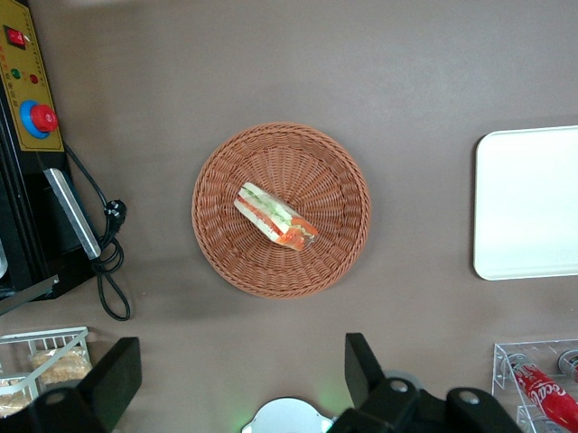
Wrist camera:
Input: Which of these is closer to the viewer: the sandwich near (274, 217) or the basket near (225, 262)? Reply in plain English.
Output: The sandwich sits closer.
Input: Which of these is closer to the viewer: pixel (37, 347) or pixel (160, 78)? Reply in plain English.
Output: Pixel (160, 78) sits closer.
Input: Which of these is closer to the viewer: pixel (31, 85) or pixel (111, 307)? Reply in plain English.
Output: Pixel (31, 85) sits closer.
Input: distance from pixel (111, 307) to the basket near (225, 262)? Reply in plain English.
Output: Around 26.1 cm.
